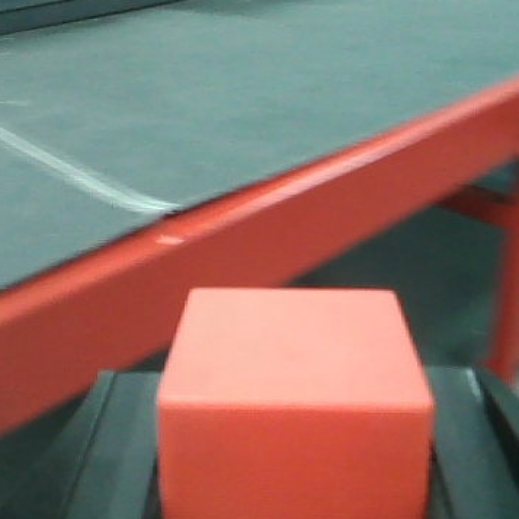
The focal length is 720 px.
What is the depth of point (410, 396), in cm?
8.7
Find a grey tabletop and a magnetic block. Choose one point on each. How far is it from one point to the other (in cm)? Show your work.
Grey tabletop: at (255, 58), depth ≈ 110.5 cm
Magnetic block: at (297, 442), depth ≈ 8.7 cm
Offset in the image plane ≈ 28.1 cm
Depth offset = 110.5 - 8.7 = 101.8 cm
Straight-line distance = √(offset in the image plane² + depth offset²) = √(28.1² + 101.8²) = 105.6 cm
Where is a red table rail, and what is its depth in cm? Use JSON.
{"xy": [255, 239], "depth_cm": 66.3}
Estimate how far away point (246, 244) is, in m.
0.659
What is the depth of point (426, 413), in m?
0.086
